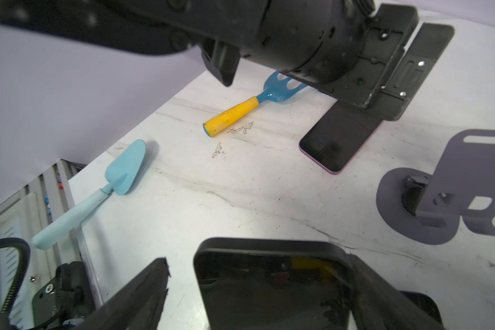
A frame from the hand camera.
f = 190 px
- the deep-blue three-pronged plastic rake seen at [235, 113] alignment move from the gripper axis (cm): left 3.3; up 1.7
- TCP aim correction toward the bent sheet-metal phone stand seen at [464, 183] (cm): right 17.5; up 0.4
- TCP lateral offset to the plastic trowel seen at [108, 188] (cm): left 24.1
- remaining TCP advance to the bent sheet-metal phone stand seen at [464, 183] (cm): 6.9
- gap fingertips the black slab phone seen at [272, 291] (cm): 1.5
- the deep-blue three-pronged plastic rake seen at [235, 113] forward distance from tips along the gripper's axis (cm): 24.8
